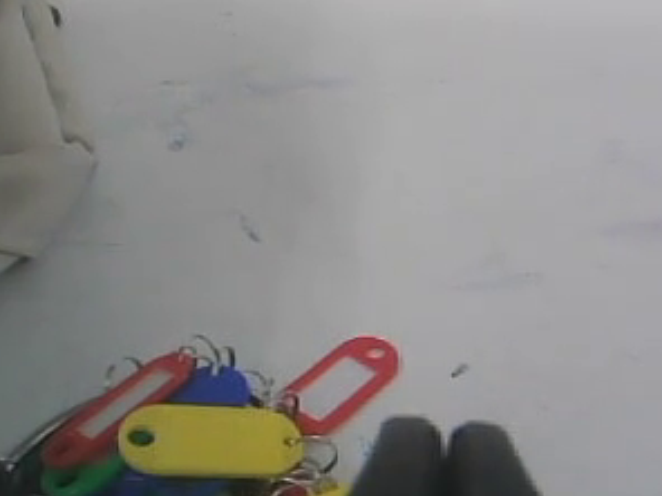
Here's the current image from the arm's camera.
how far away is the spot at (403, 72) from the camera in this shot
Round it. roughly 52 centimetres
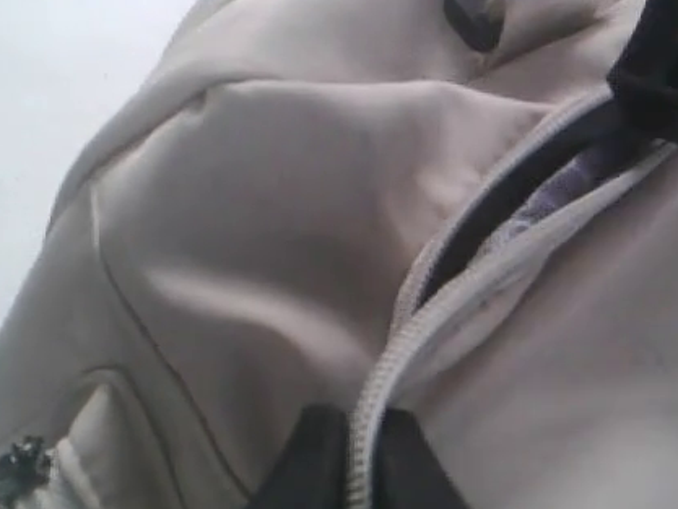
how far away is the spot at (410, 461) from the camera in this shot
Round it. roughly 10 centimetres
